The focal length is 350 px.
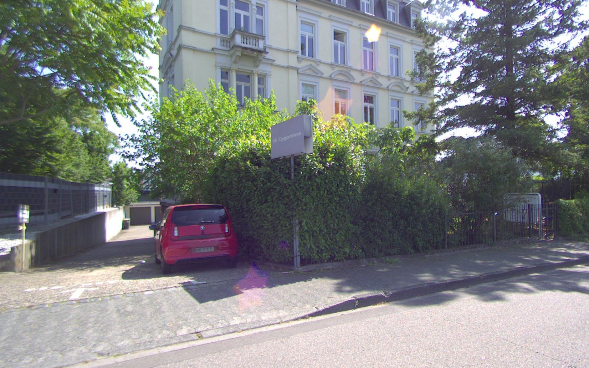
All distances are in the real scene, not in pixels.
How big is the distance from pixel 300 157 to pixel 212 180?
4.49 metres

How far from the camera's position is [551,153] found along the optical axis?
38.9ft

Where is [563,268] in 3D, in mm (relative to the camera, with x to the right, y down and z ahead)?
(5834, 1761, 7381)

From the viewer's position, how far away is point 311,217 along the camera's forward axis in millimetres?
7270

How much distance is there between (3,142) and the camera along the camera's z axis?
16395 millimetres

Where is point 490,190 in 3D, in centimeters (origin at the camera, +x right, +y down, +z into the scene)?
(594, 21, 1040)

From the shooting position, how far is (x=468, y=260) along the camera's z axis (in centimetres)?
779

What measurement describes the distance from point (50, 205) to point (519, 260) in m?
16.7

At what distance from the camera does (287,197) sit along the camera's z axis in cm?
712

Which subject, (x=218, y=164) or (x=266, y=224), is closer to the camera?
(x=266, y=224)

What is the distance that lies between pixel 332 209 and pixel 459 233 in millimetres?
5955

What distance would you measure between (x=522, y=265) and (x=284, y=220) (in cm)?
518

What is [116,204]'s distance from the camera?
36.6 metres

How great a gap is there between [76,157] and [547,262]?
33781 mm

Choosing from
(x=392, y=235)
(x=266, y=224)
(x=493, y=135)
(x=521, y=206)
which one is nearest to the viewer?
(x=266, y=224)

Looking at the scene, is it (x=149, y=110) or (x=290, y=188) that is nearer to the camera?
(x=290, y=188)

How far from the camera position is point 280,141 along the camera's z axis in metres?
7.30

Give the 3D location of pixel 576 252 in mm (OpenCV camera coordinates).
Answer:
(7385, 1721, 8908)

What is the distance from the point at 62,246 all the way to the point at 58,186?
132 inches

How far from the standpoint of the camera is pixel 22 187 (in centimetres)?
1262

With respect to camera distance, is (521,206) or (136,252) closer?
(521,206)

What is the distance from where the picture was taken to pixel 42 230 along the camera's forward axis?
11610mm

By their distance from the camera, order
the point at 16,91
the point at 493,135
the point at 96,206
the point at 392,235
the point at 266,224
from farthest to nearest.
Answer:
the point at 96,206 → the point at 493,135 → the point at 16,91 → the point at 392,235 → the point at 266,224
